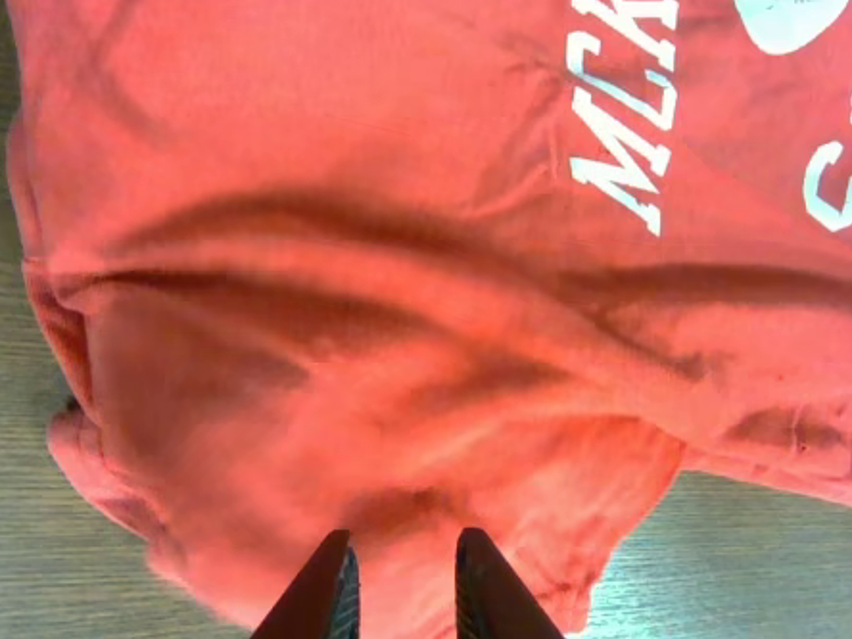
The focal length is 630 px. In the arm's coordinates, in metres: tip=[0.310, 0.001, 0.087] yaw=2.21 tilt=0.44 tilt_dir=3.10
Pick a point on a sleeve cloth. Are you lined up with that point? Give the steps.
Sleeve cloth: pixel (371, 283)
Going straight down, the gripper lands at: (322, 431)
Gap right in the picture ~ 0.015 m
Gap up in the picture ~ 0.040 m
Picture right, in the arm's axes = (cos(yaw), sin(yaw)) = (cos(2.21), sin(2.21)) = (-0.597, 0.803)
Picture up, in the arm's axes = (-sin(yaw), cos(yaw)) = (-0.803, -0.597)
Move = gap right * picture right + gap up * picture up = 0.015 * (-0.597, 0.803) + 0.040 * (-0.803, -0.597) = (-0.041, -0.012) m
Goal = tip + move = (0.310, 0.001) + (-0.041, -0.012) = (0.269, -0.011) m
Length of the move = sqrt((-0.041)**2 + (-0.012)**2) = 0.043 m
Lined up (within 0.02 m)? 0.043 >= 0.02, so no
